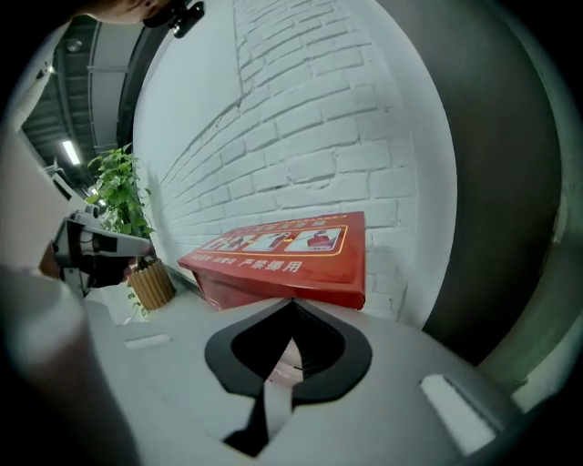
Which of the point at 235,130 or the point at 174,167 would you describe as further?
the point at 174,167

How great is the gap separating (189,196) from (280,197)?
1.842ft

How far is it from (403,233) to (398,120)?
226 mm

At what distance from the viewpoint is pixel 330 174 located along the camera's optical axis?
0.921 feet

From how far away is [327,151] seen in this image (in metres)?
0.27

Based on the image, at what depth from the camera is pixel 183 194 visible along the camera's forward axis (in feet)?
2.05

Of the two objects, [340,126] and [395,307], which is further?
[395,307]

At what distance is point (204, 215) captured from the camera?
1.877ft

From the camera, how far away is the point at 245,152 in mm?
362

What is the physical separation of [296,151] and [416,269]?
38.9 cm

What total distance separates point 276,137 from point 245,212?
246 mm

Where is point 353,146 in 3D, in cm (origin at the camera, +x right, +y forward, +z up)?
(12.4, 23.9, 17.2)

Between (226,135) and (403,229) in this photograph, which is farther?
(226,135)

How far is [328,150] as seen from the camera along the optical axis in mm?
265

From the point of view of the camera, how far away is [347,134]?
0.24m

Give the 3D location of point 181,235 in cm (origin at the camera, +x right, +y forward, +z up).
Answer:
(-77.7, 81.4, -3.0)

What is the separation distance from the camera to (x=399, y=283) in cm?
26.8
